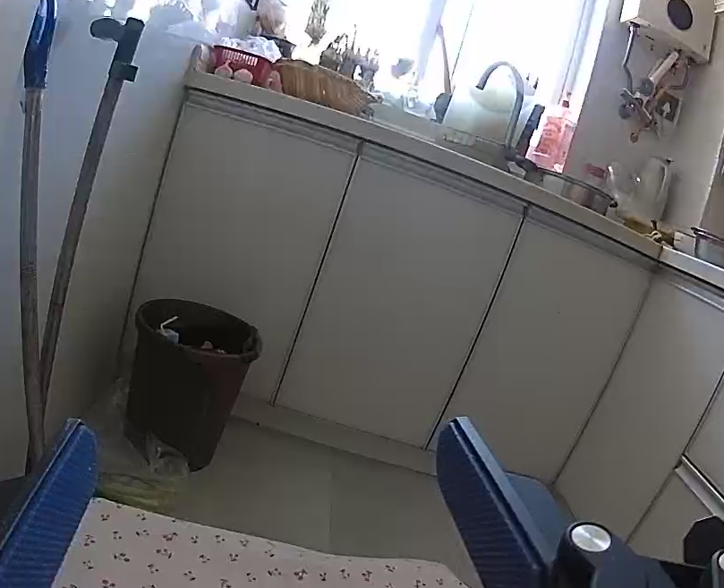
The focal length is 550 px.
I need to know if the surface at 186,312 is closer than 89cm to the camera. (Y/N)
N
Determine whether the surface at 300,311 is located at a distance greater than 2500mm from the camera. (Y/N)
N
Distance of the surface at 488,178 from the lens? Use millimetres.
1185mm
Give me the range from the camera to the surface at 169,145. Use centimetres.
113.1cm
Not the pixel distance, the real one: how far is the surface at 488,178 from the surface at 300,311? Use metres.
0.516m
